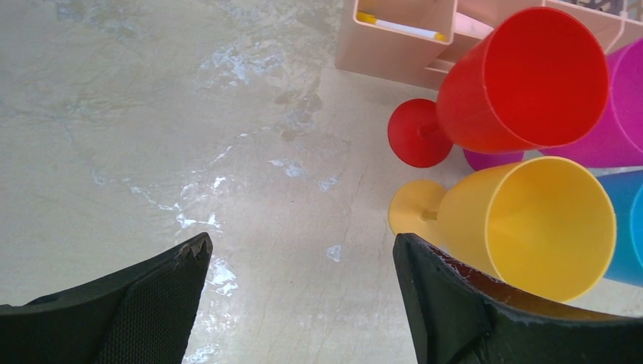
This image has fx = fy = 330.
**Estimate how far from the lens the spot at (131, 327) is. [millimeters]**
It's about 87 mm away.

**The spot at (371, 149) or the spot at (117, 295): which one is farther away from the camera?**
The spot at (371, 149), it's more distant.

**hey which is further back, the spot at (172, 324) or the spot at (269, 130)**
That's the spot at (269, 130).

